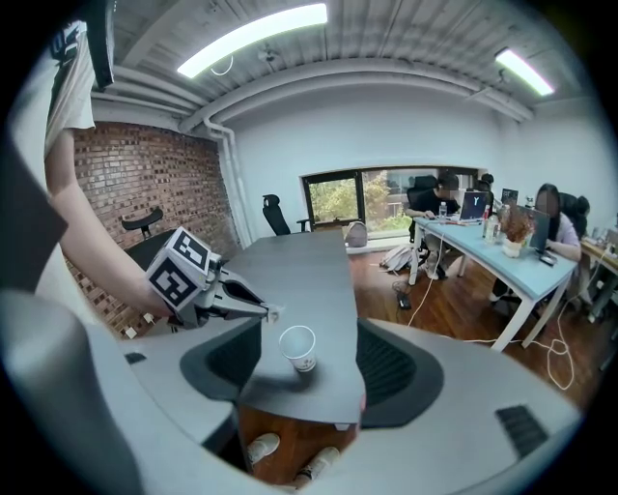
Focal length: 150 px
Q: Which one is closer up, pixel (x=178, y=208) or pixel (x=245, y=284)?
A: pixel (x=245, y=284)
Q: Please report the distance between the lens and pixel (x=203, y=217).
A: 184 cm
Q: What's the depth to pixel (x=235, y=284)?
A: 24 cm
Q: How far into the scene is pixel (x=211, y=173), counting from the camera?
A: 199 cm
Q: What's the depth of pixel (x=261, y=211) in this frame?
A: 239 cm
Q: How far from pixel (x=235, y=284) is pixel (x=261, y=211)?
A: 235 cm
